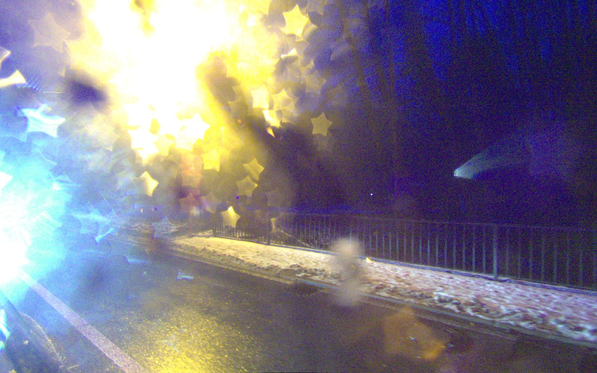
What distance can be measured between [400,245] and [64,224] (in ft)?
57.2

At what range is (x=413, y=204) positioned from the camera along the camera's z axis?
16358mm

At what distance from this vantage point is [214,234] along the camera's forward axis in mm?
12087

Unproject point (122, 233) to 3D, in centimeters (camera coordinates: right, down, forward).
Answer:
(-683, 189, 1239)

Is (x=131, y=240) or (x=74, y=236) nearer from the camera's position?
(x=131, y=240)

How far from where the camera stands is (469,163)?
824 inches

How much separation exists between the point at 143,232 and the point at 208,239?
3.60 m

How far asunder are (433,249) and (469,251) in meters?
3.18

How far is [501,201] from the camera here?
2537 cm

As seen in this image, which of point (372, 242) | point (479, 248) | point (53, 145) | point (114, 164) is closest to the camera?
point (372, 242)

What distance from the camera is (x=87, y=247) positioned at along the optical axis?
914cm

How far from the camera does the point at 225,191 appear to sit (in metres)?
75.8

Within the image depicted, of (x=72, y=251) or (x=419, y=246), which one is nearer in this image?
(x=72, y=251)

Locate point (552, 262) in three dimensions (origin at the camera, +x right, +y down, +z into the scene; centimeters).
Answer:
(1289, 374, 1544)

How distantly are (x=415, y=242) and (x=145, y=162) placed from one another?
67.1 meters

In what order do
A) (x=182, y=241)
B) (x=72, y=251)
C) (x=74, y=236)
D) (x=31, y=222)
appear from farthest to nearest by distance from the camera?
1. (x=31, y=222)
2. (x=74, y=236)
3. (x=182, y=241)
4. (x=72, y=251)

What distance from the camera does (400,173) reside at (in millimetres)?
13512

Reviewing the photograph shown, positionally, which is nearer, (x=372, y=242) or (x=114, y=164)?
(x=372, y=242)

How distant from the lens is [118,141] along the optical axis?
73123mm

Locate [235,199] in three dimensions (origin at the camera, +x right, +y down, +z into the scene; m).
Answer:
(-13.55, 3.16, 71.92)

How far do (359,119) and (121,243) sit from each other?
31.1ft

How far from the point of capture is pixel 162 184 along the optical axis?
54564 mm

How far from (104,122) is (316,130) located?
79.7 meters
